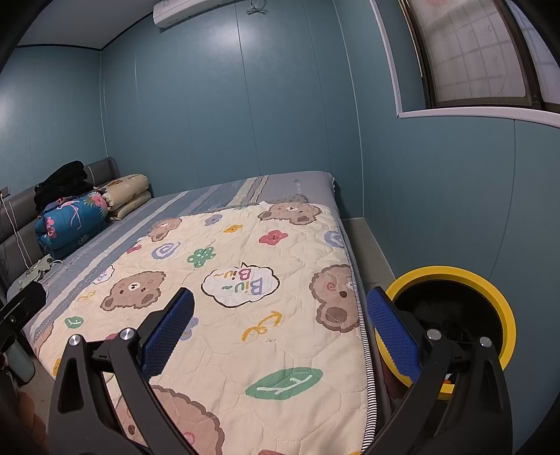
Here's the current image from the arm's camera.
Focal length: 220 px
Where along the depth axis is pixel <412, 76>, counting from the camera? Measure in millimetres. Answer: 682 millimetres
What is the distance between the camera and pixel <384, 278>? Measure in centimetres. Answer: 111.3 centimetres
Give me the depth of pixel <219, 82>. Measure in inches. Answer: 59.1 inches
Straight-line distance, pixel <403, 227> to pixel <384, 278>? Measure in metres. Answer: 0.335 metres
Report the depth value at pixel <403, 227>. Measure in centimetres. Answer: 95.3 centimetres
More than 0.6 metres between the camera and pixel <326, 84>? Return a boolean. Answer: true
